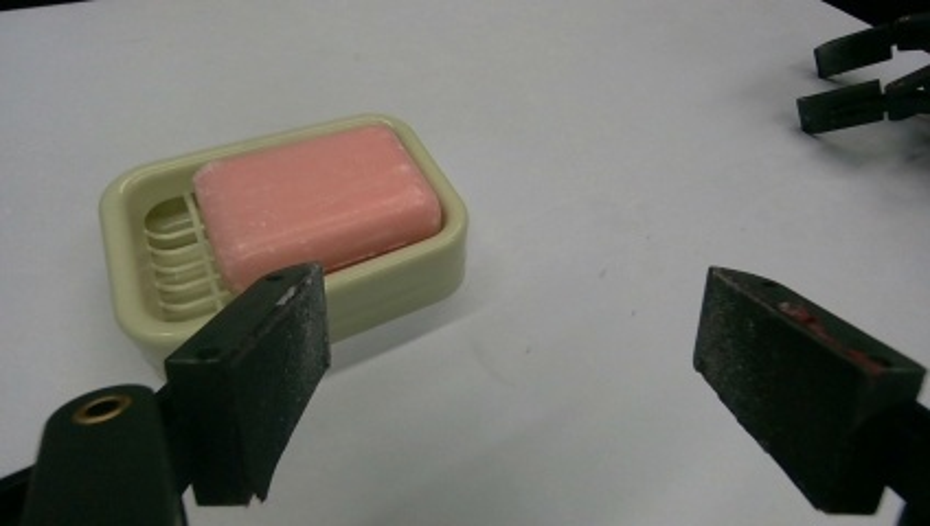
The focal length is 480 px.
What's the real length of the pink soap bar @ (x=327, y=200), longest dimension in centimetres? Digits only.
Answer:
7.6
